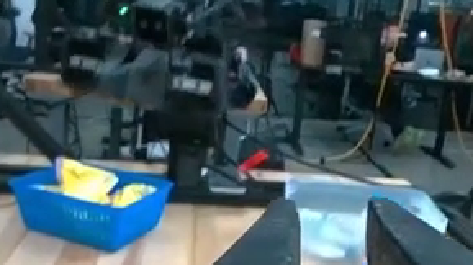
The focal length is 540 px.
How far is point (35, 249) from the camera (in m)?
0.561
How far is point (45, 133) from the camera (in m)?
0.698
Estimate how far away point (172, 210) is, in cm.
71.8
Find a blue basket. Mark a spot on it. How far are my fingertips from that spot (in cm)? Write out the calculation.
Where the fingertips would meet: pixel (345, 228), depth ≈ 10.9 cm
Blue basket: pixel (105, 228), depth ≈ 56.6 cm
Forward = object depth − fingertip depth = 56.6 − 10.9 = 45.7 cm
Right of the fingertips ≈ -21.1 cm
Down from the fingertips ≈ 7.8 cm
Distance = √(forward² + right² + down²) = √(45.7² + (-21.1)² + 7.8²) = 50.9 cm
